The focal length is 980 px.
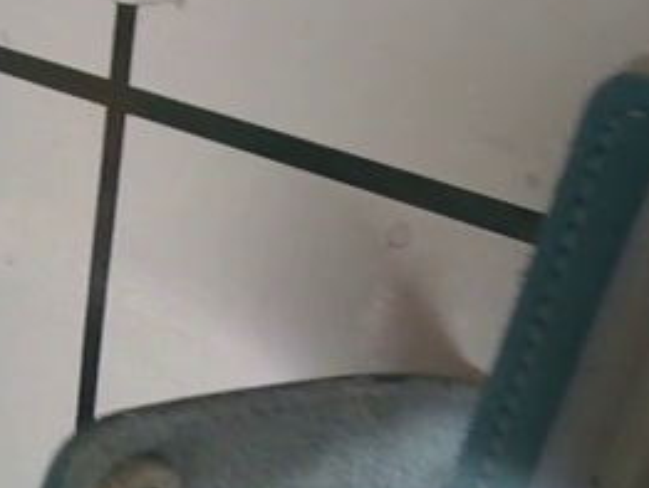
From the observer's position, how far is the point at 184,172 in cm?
14.1

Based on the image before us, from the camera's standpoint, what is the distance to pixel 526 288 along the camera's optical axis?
0.113m

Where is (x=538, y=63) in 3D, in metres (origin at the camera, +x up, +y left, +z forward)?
(0.020, -0.024, 0.112)

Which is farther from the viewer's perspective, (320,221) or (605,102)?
(320,221)

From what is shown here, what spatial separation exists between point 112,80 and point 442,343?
61mm

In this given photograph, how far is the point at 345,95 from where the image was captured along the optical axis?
0.411 ft

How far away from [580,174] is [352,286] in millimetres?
35

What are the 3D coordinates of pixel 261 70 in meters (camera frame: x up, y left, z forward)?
(0.023, 0.008, 0.131)

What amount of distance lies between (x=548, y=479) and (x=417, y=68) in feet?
0.168

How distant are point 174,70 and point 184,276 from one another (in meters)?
0.029

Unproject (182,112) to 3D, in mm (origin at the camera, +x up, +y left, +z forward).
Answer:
(18, 20, 139)

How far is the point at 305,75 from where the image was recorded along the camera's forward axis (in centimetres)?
12.8

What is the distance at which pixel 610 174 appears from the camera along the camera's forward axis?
106 mm

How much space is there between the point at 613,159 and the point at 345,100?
0.117 feet

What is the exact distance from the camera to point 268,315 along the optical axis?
137mm

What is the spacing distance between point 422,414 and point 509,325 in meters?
0.018

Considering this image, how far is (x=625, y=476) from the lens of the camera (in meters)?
0.105

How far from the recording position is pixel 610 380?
105 millimetres

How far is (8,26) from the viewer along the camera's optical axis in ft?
0.502
